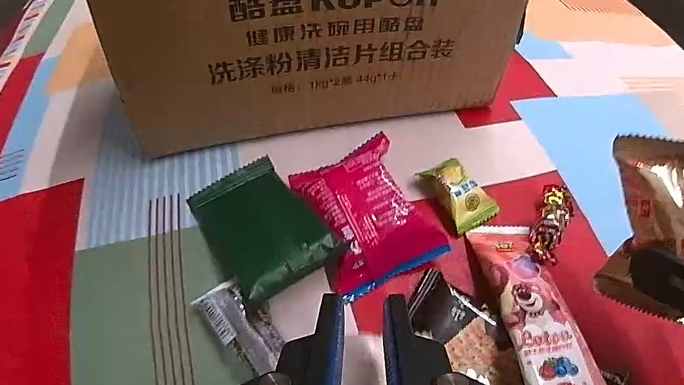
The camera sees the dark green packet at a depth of 18.3 centimetres.
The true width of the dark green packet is 5.1 centimetres.
